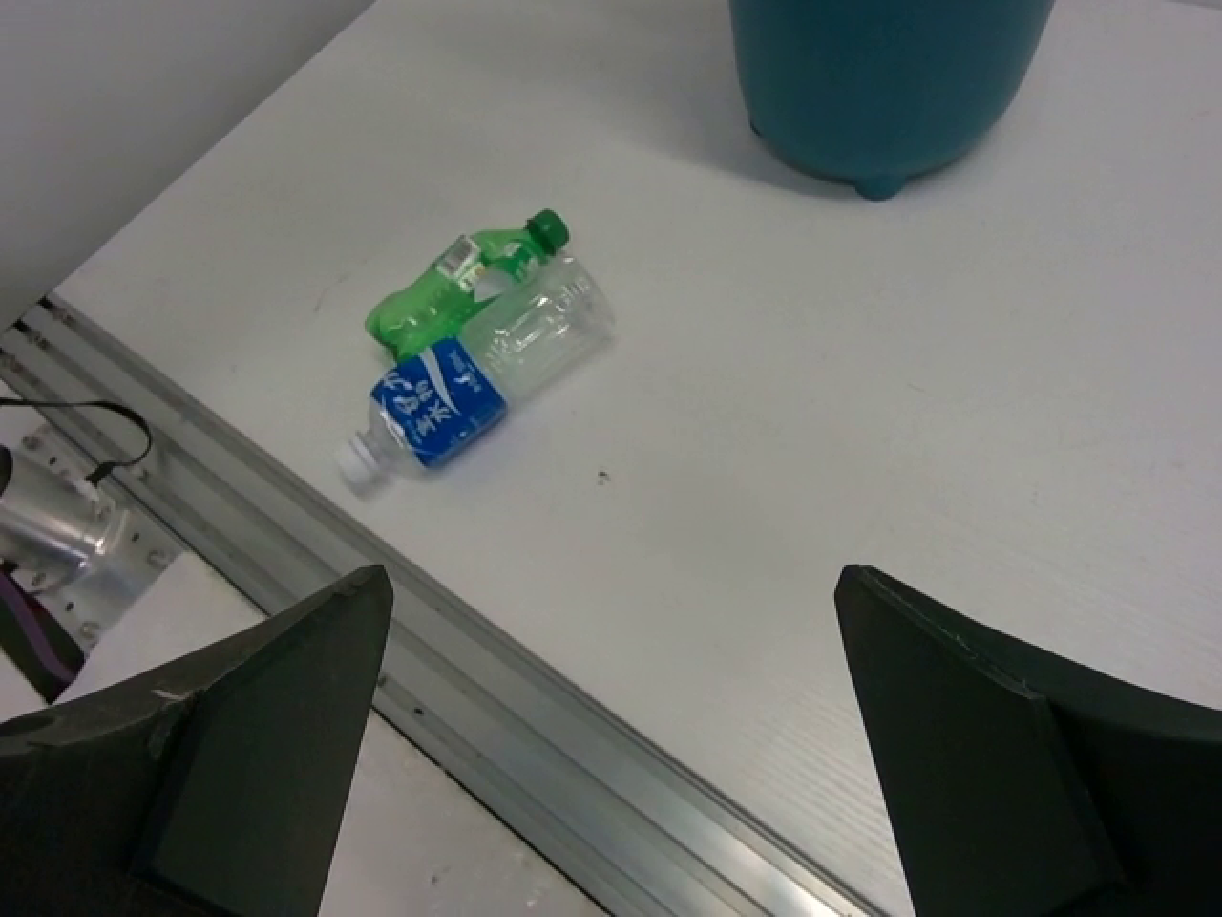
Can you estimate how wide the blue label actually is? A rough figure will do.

About 6 centimeters.

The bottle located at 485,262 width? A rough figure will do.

About 5 centimeters.

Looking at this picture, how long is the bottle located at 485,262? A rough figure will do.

About 16 centimeters.

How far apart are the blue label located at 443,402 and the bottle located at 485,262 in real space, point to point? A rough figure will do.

About 11 centimeters.

